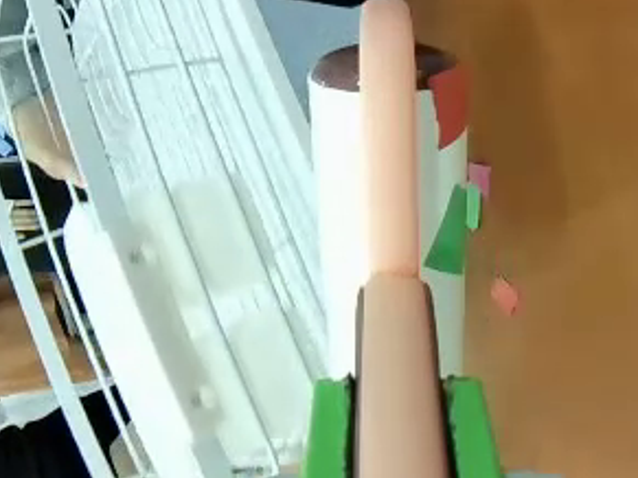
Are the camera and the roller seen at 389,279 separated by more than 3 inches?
Yes.

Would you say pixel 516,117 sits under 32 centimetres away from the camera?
No.

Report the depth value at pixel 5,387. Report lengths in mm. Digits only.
2233

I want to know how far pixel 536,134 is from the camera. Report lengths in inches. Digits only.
20.6

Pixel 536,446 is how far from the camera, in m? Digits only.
0.586

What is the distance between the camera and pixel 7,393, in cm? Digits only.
224.7

